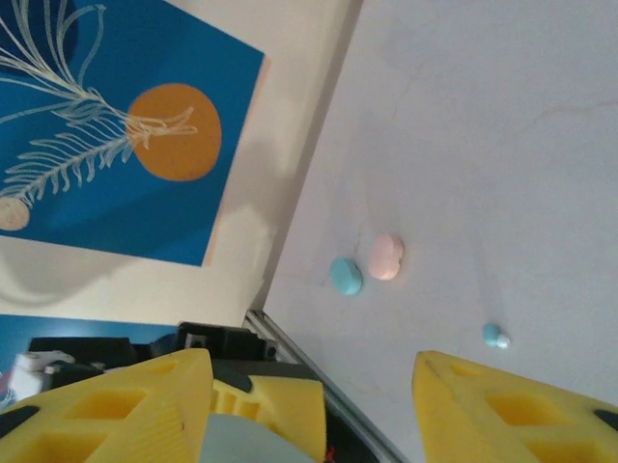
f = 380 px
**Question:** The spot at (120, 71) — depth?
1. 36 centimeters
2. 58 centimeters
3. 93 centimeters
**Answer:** 2.

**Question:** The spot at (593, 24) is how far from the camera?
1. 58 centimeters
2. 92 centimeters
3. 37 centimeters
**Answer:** 3.

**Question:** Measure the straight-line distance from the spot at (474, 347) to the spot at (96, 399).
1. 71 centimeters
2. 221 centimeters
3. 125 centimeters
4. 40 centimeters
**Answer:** 4.

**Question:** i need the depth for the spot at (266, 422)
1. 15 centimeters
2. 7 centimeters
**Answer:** 1.

